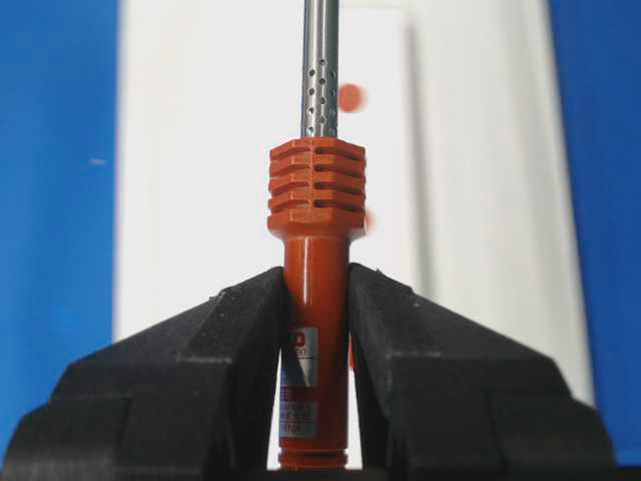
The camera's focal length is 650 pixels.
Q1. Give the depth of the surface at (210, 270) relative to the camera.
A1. 12.8 inches.

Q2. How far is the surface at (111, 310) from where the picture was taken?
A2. 12.6 inches.

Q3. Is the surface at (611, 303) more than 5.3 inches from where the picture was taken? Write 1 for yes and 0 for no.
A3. 1

